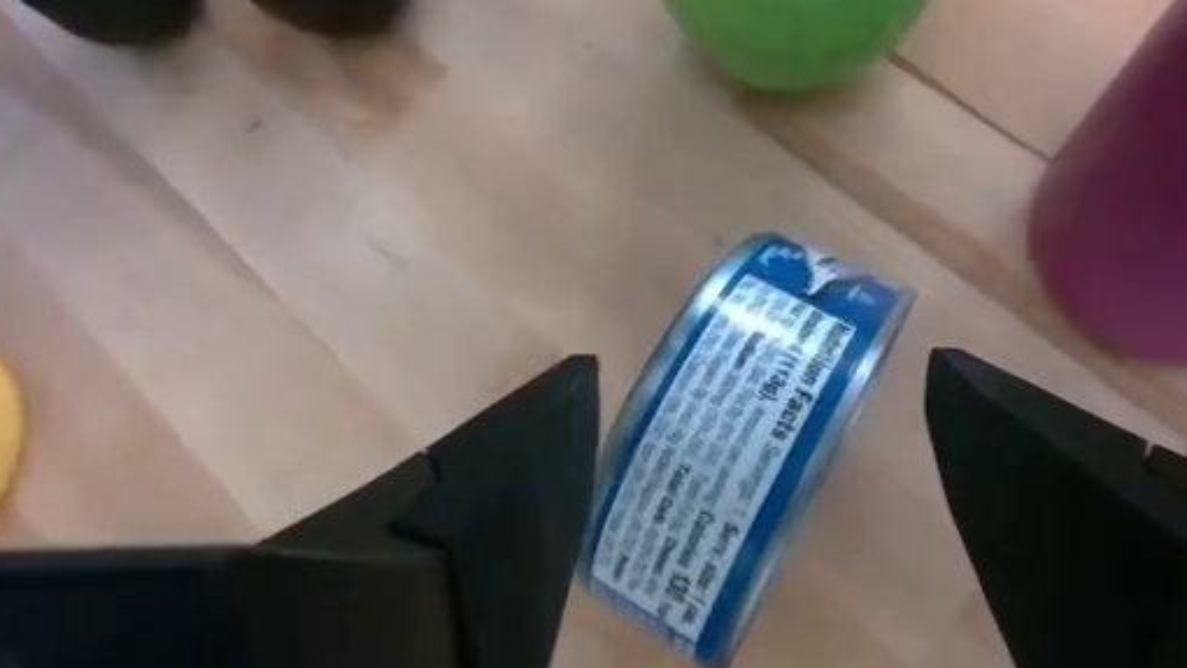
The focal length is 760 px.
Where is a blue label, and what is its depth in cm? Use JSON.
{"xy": [748, 445], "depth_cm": 11.9}
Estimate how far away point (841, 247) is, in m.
0.216
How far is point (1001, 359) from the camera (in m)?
0.202
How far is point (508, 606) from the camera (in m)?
0.070
